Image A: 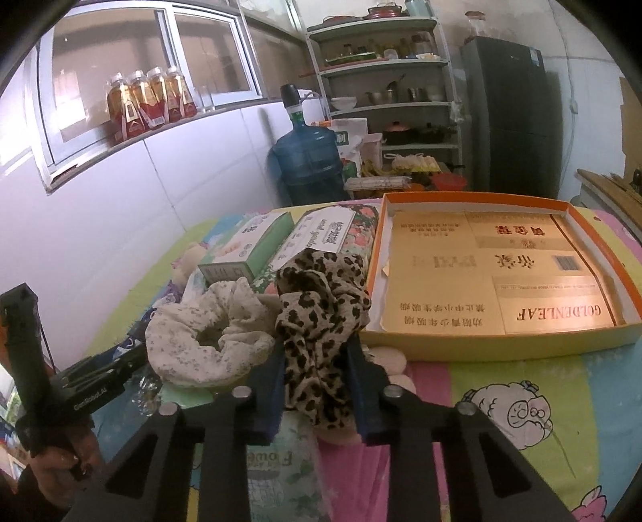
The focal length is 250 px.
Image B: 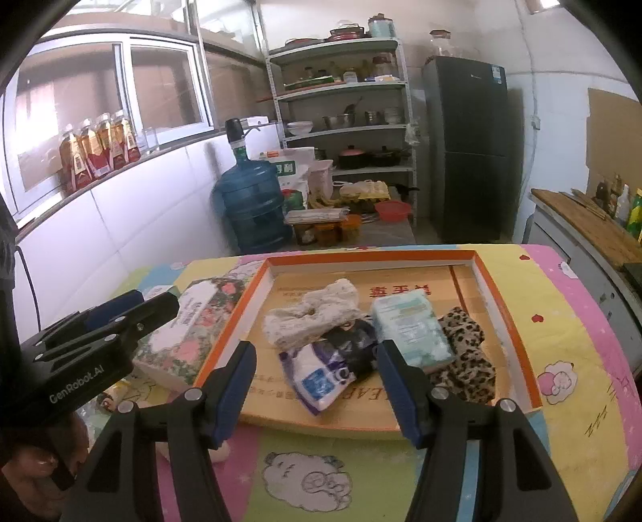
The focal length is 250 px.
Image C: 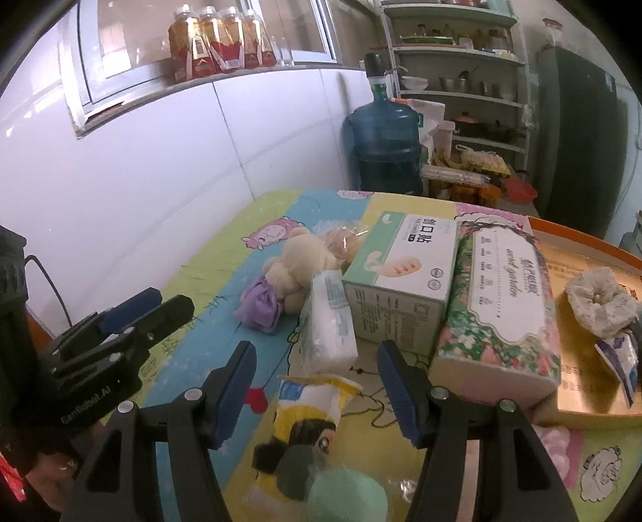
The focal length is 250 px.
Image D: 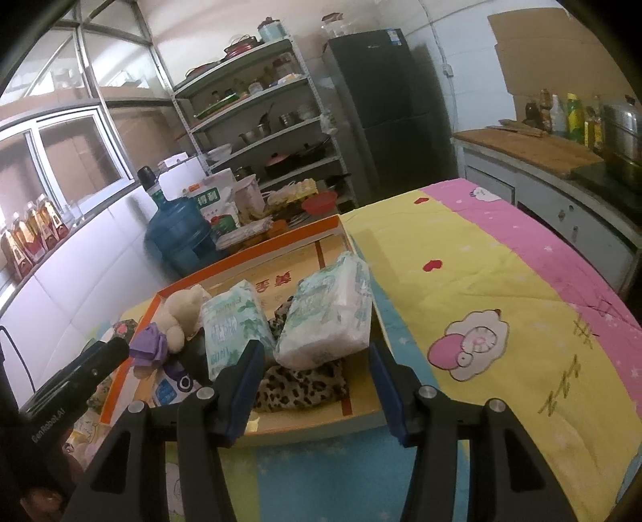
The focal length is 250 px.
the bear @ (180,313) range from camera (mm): 200
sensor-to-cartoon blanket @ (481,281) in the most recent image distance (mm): 172
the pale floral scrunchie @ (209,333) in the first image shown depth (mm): 176
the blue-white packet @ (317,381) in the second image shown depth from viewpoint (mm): 182
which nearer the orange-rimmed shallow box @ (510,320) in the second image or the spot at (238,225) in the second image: orange-rimmed shallow box @ (510,320) in the second image
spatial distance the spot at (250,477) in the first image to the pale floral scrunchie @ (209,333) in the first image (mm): 115
